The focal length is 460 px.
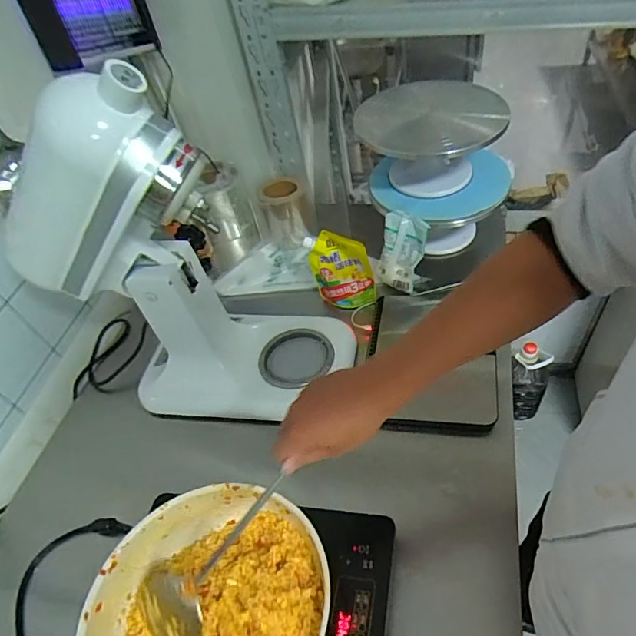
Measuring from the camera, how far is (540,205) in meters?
1.291

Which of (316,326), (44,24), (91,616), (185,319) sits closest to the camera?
(91,616)

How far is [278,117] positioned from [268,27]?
0.703 feet

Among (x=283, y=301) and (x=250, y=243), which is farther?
(x=250, y=243)

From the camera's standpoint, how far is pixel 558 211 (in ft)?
1.187

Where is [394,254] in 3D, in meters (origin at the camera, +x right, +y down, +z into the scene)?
(0.157, -0.123, 0.911)

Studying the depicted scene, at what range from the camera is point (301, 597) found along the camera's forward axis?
502 mm

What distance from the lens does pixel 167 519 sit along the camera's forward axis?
580 mm

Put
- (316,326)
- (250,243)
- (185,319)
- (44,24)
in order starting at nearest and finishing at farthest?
(185,319) < (316,326) < (44,24) < (250,243)

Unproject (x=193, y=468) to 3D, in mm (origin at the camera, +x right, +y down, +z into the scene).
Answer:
(-272, 342, 1044)

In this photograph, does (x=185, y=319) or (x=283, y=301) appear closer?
(x=185, y=319)

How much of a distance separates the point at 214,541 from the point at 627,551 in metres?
0.483

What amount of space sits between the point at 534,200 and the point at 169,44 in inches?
40.28

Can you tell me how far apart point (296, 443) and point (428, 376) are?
0.143m

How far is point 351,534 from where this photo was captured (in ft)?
1.883

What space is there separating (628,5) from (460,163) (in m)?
0.405

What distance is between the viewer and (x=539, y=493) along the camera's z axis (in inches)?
50.64

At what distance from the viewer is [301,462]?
0.454m

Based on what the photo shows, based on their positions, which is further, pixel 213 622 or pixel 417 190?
pixel 417 190

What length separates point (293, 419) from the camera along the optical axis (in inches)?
17.31

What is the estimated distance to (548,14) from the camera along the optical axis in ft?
2.841

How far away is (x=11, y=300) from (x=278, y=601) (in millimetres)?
642

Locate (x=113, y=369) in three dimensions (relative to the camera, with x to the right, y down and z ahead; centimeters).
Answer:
(-38.5, 10.6, 93.2)
